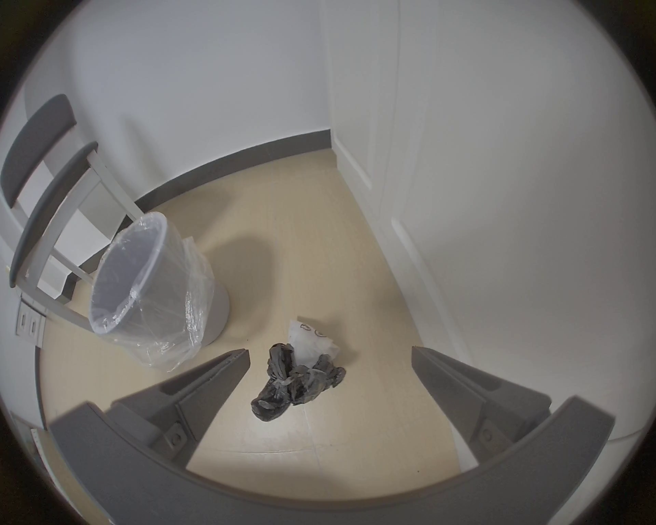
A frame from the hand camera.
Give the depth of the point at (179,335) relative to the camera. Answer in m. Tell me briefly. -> The distance from the camera to the point at (179,335) is 0.200 m.
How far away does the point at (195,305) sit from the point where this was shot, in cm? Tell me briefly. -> The z-distance from the camera to the point at (195,305) is 22.0 cm.
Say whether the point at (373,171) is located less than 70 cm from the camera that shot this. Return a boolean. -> true
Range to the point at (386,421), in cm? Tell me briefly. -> From the lens, the point at (386,421) is about 24.9 cm away.
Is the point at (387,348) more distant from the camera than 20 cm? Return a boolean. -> true
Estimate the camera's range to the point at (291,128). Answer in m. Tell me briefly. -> Measured from the camera, the point at (291,128) is 0.639 m away.
